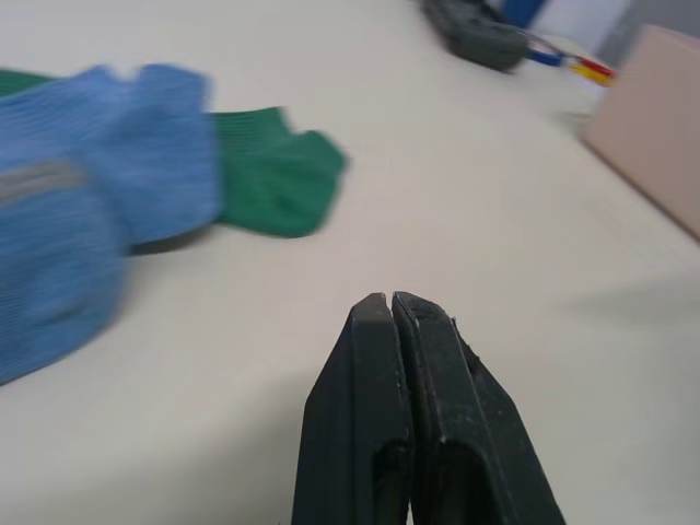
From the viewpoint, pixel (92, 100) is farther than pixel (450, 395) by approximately 11.5 cm.
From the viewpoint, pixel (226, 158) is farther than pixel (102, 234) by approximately 7.4 cm.
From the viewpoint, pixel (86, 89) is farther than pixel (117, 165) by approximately 2.5 cm.
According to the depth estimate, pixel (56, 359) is 12.0 cm from the camera.
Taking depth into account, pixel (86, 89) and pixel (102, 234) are 9.3 cm apart.
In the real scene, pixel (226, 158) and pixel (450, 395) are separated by 17.0 cm, point to point.
